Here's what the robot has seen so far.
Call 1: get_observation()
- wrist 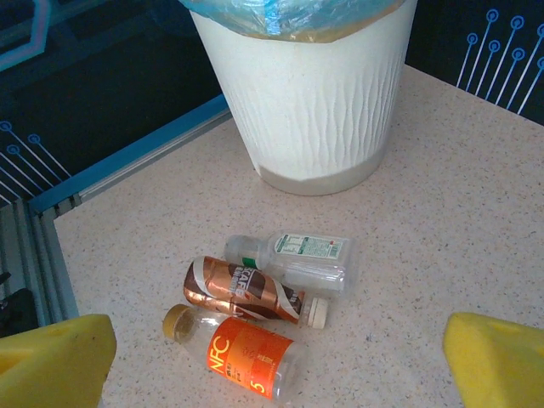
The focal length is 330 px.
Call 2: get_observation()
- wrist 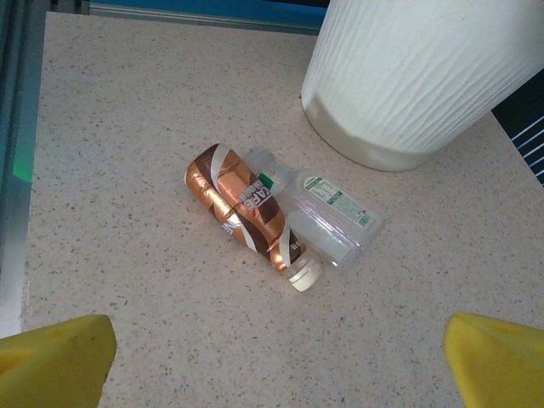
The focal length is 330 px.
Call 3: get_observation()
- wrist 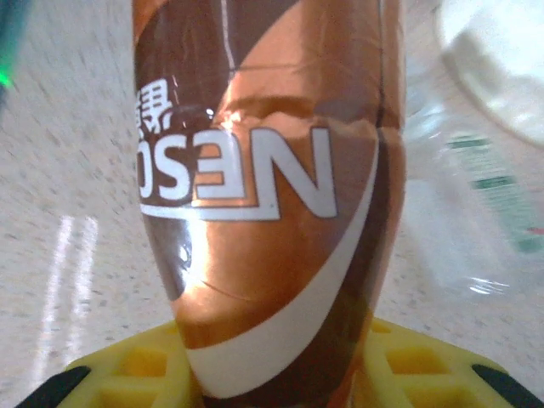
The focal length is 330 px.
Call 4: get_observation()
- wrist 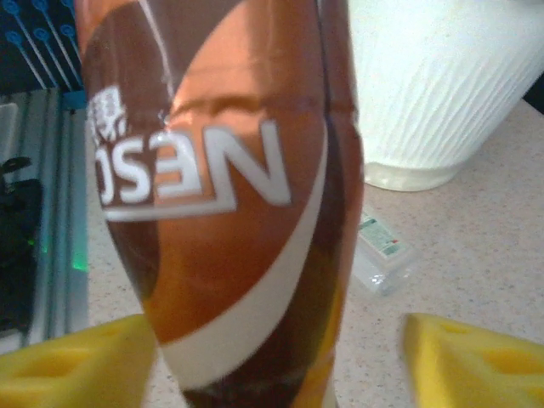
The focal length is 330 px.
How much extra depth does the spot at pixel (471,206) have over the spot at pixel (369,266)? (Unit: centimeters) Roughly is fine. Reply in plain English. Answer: The spot at pixel (471,206) is 11 cm farther back.
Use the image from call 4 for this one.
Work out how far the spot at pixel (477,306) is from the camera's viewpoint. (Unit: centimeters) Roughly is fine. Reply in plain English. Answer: That's 34 cm.
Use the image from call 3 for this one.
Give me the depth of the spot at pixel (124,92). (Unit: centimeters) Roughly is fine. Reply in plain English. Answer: 23 cm.
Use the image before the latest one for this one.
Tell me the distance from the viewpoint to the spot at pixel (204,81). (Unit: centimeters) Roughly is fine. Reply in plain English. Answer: The spot at pixel (204,81) sits about 5 cm away.
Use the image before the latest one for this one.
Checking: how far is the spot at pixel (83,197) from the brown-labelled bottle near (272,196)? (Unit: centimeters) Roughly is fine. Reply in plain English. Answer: About 19 cm.
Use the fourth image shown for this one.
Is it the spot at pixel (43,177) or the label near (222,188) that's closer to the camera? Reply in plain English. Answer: The label near (222,188) is the nearer one.
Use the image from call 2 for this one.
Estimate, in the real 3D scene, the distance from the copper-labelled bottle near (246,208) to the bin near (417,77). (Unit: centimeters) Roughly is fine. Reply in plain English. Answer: Somewhere around 21 cm.
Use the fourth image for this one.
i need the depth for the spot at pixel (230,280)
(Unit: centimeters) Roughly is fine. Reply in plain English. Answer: The camera is 6 cm from the spot at pixel (230,280).
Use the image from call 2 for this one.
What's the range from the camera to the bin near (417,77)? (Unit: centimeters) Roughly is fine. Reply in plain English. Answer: I'd say 32 cm.
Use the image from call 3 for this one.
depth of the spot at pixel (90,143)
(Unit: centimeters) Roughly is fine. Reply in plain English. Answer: The camera is 21 cm from the spot at pixel (90,143).
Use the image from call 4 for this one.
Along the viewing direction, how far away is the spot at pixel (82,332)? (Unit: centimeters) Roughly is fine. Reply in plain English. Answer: That's 8 cm.
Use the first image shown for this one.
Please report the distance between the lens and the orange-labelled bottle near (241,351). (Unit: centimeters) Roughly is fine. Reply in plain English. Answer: Approximately 32 cm.
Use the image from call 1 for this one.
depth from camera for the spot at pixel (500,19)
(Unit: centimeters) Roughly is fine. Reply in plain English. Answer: Roughly 47 cm.
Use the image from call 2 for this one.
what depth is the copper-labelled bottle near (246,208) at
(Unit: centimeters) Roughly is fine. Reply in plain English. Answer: Its depth is about 31 cm.
